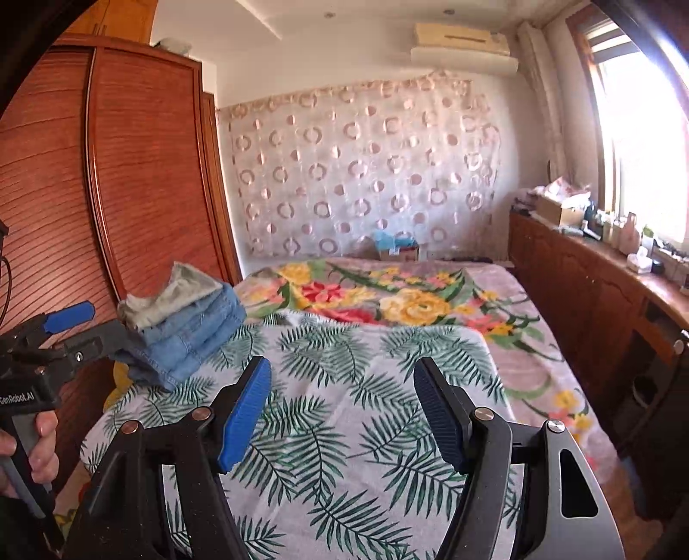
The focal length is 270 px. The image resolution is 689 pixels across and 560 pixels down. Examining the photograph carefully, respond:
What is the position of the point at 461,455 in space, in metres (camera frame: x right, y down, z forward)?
(0.036, 0.049, 0.064)

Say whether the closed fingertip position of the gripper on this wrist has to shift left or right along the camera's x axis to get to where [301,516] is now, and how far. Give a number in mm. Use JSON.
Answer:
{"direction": "left", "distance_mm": 45}

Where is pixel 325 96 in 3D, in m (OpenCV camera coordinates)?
(-0.138, -1.549, 1.673)

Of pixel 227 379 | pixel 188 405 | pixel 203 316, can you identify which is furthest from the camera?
pixel 203 316

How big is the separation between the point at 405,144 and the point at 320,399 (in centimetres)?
196.6

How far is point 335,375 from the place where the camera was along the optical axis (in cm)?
41.5

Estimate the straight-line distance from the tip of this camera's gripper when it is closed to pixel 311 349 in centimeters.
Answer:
36.6

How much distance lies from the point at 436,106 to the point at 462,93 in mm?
266

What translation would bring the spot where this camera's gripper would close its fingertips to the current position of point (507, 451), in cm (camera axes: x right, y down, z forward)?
(4.6, 0.9, -7.3)

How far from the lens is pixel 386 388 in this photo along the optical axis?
0.37 metres

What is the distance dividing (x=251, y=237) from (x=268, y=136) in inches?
36.11

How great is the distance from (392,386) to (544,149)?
94.00 inches

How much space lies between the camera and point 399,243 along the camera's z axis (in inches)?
78.79

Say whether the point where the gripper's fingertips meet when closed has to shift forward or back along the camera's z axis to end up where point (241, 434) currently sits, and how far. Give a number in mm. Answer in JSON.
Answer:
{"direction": "back", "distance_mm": 51}

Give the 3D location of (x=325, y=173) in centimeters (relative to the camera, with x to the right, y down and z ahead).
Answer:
(-13.9, -95.3, 195.8)

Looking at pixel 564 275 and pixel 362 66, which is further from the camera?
pixel 362 66

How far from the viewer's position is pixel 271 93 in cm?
170.9

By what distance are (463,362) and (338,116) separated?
2.02 meters

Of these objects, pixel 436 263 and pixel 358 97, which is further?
pixel 358 97

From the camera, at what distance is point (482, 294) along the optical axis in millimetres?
1102

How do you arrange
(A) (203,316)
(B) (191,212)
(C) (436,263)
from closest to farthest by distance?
(A) (203,316) < (B) (191,212) < (C) (436,263)

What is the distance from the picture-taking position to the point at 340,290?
1.31 meters

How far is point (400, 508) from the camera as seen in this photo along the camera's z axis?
0.675 ft

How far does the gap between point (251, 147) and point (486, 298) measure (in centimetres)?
208.3

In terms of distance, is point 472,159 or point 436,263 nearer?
point 436,263

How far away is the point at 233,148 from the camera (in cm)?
193.7

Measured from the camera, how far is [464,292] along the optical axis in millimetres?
1135
